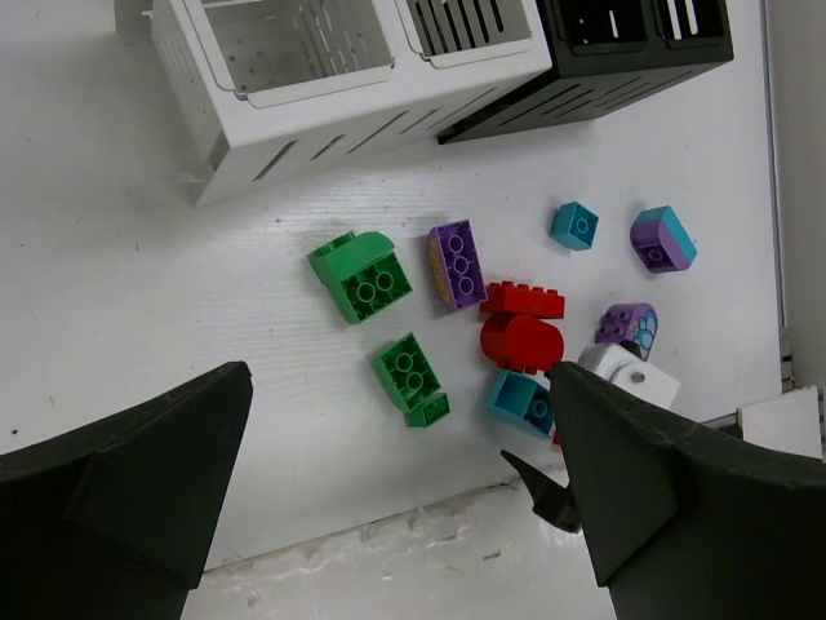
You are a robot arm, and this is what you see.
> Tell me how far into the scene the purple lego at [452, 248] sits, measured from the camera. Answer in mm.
Around 386 mm.
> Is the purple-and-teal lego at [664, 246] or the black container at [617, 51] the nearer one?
The black container sits closer.
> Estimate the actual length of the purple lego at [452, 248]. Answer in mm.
around 63 mm
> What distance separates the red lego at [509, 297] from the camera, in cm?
Its depth is about 38.8 cm.
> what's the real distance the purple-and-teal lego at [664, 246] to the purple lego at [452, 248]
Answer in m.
Somewhere around 0.232 m.
